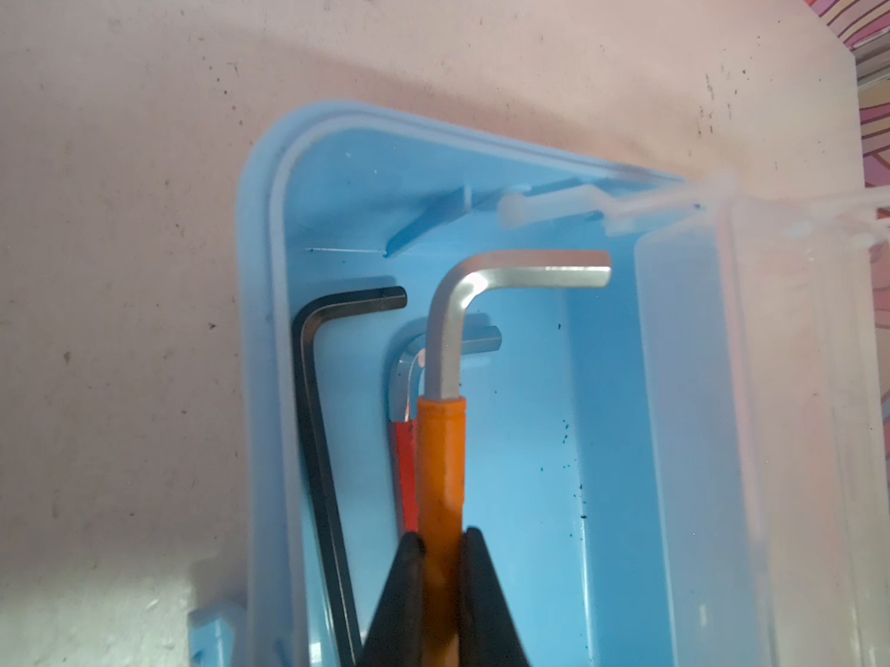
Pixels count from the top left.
**If a grayscale depth render shows close things white and distant things black, which would be whiter, the black key seen at [317, 442] or the orange key seen at [441, 460]?**
The orange key

**In the OpenGL convention, where the camera looks down the negative z axis, which object has the more negative z value, the orange key seen at [441, 460] or the black key seen at [317, 442]?**
The black key

